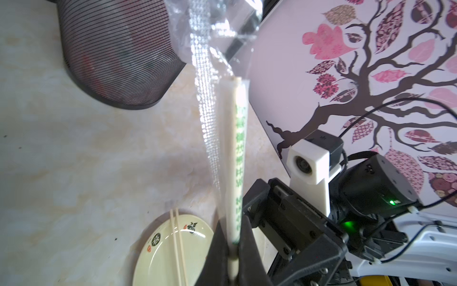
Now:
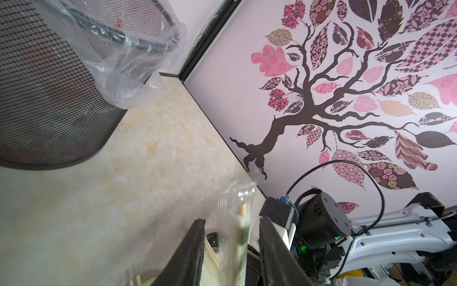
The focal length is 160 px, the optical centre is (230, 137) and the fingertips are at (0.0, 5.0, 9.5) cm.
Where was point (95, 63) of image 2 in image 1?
[172, 3]
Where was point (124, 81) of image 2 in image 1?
[189, 30]
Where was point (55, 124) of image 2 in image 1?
[132, 64]
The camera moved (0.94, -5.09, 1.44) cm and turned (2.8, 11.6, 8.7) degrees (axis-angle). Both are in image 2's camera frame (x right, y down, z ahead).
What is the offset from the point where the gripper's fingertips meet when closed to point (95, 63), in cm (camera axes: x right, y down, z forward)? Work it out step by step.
Same point in image 1: (172, 3)
Lens distortion: small, but non-square pixels can throw off triangulation
Depth ≈ 15.0 cm
Right of the camera ≈ -12.7 cm
Down from the camera ≈ -6.5 cm
From the fingertips = (right, down, depth) - fingertips = (-12.7, -6.5, 15.0) - (0.0, 5.0, 9.5) = (-12.7, -11.5, 5.5) cm
Would the fingertips close on that exact spot? no
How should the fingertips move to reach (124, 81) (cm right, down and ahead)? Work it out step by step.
Same point in image 1: (189, 30)
Lens distortion: small, but non-square pixels can throw off triangulation
Depth ≈ 18.8 cm
Right of the camera ≈ -12.4 cm
Down from the camera ≈ -6.2 cm
From the fingertips = (right, down, depth) - fingertips = (-12.4, -6.2, 18.8) - (0.0, 5.0, 9.5) = (-12.4, -11.2, 9.3) cm
Would the fingertips close on that exact spot? no
